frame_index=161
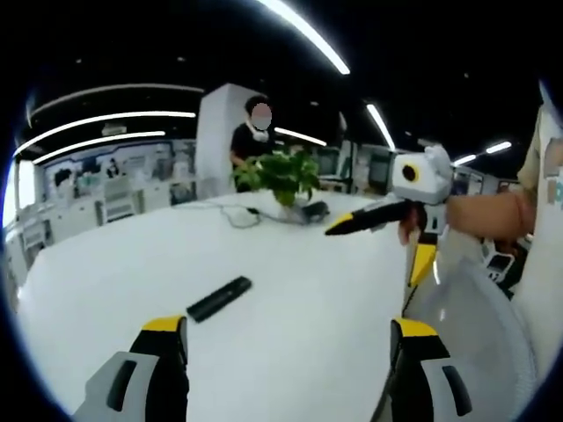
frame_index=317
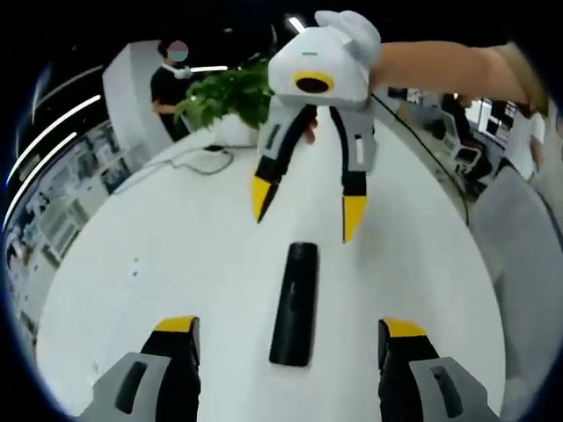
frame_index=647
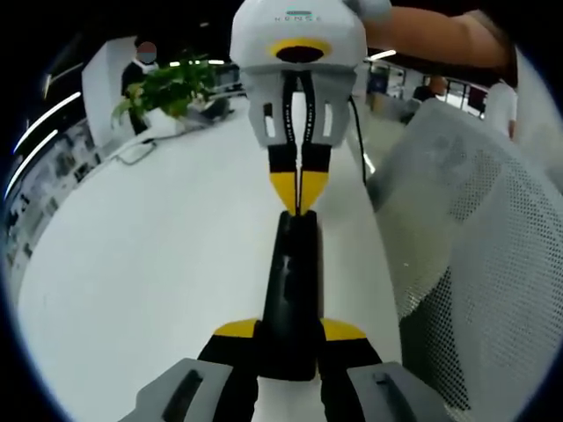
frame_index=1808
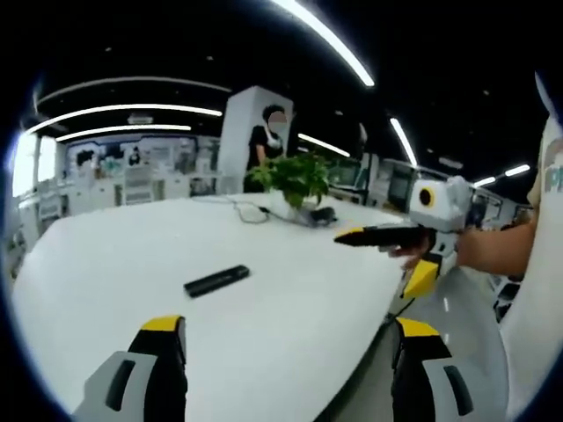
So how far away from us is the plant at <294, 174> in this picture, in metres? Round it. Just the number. 0.75
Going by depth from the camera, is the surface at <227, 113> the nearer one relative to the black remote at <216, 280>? no
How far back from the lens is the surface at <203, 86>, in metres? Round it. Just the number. 2.82
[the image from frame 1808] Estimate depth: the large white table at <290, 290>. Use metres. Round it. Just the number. 0.38
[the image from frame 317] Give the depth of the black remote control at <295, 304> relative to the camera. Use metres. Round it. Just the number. 0.19
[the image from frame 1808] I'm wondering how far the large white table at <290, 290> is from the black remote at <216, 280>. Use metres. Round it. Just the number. 0.16
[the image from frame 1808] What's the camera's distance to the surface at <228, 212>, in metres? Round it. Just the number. 0.84
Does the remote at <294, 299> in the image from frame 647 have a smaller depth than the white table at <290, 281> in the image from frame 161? yes
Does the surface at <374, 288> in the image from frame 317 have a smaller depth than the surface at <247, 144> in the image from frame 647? yes
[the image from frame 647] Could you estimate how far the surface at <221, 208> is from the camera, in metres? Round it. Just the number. 0.22
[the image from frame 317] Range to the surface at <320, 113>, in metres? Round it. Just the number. 0.90
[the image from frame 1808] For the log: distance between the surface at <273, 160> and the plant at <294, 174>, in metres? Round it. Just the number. 0.16
